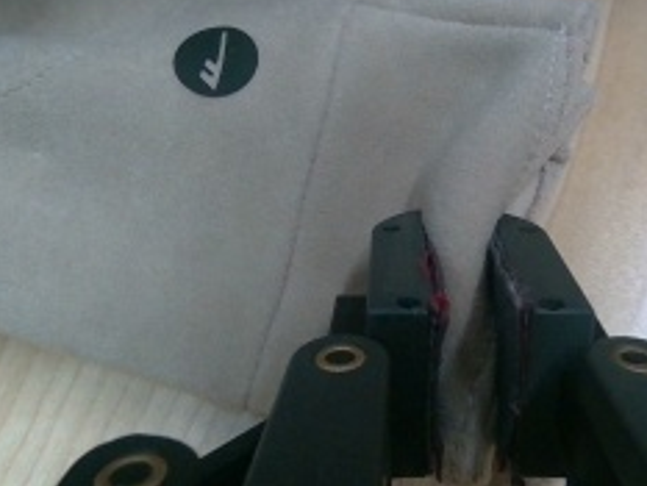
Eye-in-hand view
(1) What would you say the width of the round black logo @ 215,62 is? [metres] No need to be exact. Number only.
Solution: 0.02
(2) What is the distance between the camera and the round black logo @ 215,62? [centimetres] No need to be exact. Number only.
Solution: 14
